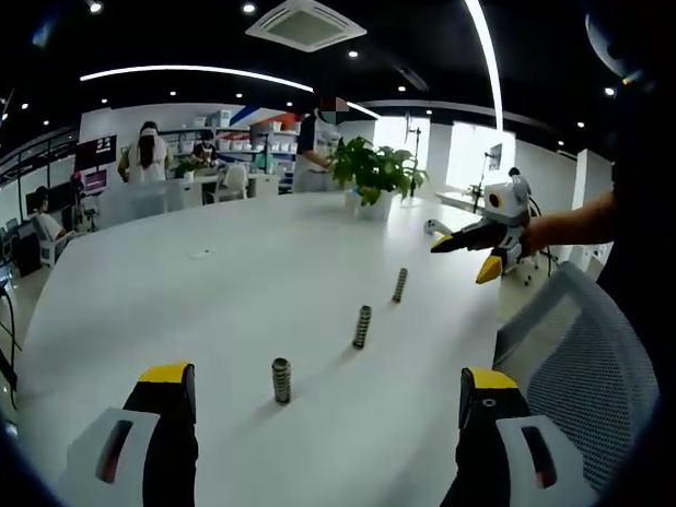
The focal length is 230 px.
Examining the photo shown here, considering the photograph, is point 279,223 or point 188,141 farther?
point 188,141

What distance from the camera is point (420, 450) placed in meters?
0.14

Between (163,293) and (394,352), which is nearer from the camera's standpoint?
(394,352)

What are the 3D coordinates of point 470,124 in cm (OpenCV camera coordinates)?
(284.2, -280.3, 379.9)

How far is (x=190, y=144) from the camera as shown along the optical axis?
3668mm

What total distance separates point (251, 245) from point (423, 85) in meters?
4.84

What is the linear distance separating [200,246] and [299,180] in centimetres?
119.7

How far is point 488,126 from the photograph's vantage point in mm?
3545

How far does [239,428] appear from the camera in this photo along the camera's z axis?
0.481ft

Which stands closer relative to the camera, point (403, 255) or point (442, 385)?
point (442, 385)

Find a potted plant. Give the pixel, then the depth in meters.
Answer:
[371, 172], 0.820 meters

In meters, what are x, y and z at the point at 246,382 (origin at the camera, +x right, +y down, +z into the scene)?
(-0.094, 0.132, 0.198)

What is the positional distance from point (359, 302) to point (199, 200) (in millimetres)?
2823

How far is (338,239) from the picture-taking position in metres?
0.65

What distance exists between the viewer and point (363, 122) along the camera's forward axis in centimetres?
526.2

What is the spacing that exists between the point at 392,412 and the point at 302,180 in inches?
62.46

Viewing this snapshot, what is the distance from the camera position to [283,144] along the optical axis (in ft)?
15.40

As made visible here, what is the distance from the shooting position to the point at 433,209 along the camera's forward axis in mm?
1468

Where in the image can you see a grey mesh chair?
(580, 352)
